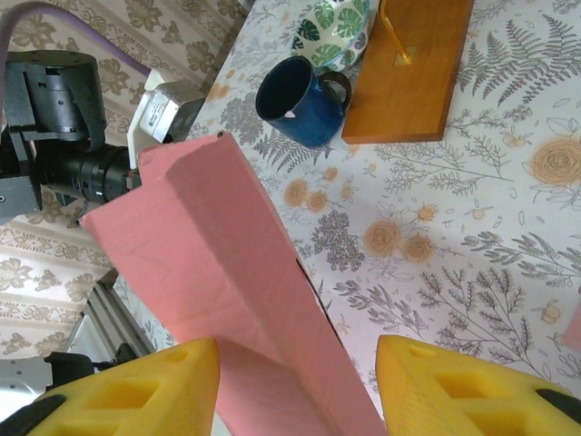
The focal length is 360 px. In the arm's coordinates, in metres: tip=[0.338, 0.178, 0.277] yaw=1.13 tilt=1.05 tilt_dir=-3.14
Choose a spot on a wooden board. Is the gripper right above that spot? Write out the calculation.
Wooden board: at (408, 73)
Spot straight below the gripper: (492, 374)
Error right in the picture ≈ -0.005 m
Error up in the picture ≈ 0.318 m
Picture right, in the arm's axes = (cos(yaw), sin(yaw)) = (cos(1.13), sin(1.13)) = (0.427, 0.904)
Picture up, in the arm's axes = (-sin(yaw), cos(yaw)) = (-0.904, 0.427)
Move = error right · picture right + error up · picture up = -0.005 · (0.427, 0.904) + 0.318 · (-0.904, 0.427) = (-0.290, 0.131) m
New position = tip + move = (0.338, 0.178) + (-0.290, 0.131) = (0.048, 0.309) m
Length of the move = √((-0.290)² + 0.131²) = 0.318 m
Lined up (within 0.02 m)? 0.318 ≥ 0.02, so no
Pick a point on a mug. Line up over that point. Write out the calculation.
Mug: at (300, 104)
Spot straight below the gripper: (492, 374)
Error right in the picture ≈ -0.117 m
Error up in the picture ≈ 0.288 m
Picture right, in the arm's axes = (cos(yaw), sin(yaw)) = (cos(1.13), sin(1.13)) = (0.427, 0.904)
Picture up, in the arm's axes = (-sin(yaw), cos(yaw)) = (-0.904, 0.427)
Move = error right · picture right + error up · picture up = -0.117 · (0.427, 0.904) + 0.288 · (-0.904, 0.427) = (-0.310, 0.017) m
New position = tip + move = (0.338, 0.178) + (-0.310, 0.017) = (0.028, 0.195) m
Length of the move = √((-0.310)² + 0.017²) = 0.310 m
Lined up already (within 0.02 m)? 0.310 ≥ 0.02, so no
